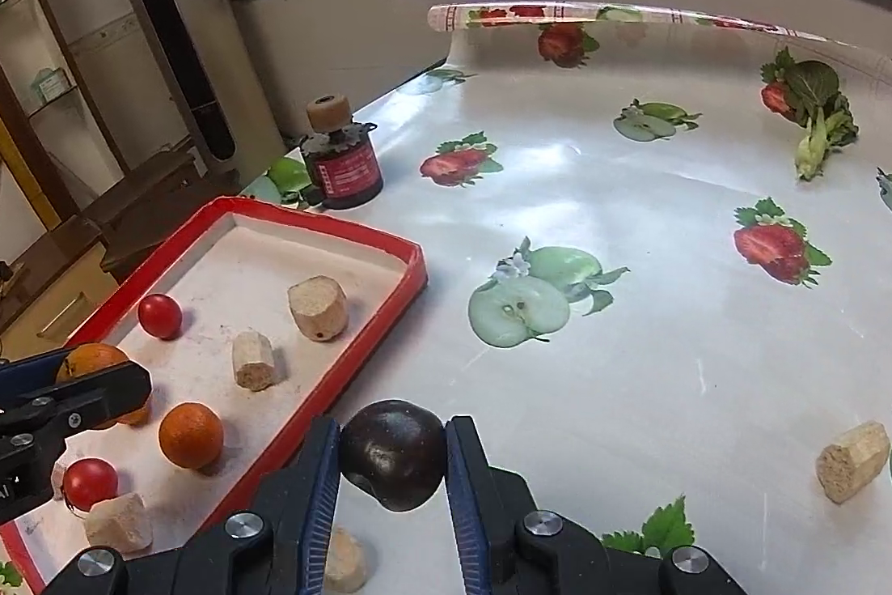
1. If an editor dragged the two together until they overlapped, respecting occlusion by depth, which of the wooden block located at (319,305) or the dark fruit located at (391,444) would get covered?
the wooden block
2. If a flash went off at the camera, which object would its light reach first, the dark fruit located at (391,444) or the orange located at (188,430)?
the dark fruit
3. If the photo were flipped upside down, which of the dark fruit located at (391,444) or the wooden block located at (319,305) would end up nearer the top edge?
the dark fruit
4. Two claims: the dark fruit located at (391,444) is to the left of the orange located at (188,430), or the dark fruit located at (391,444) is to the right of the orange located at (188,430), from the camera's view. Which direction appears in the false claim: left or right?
left
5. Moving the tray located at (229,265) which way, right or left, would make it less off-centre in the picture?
right
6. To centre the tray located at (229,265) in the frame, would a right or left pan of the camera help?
left
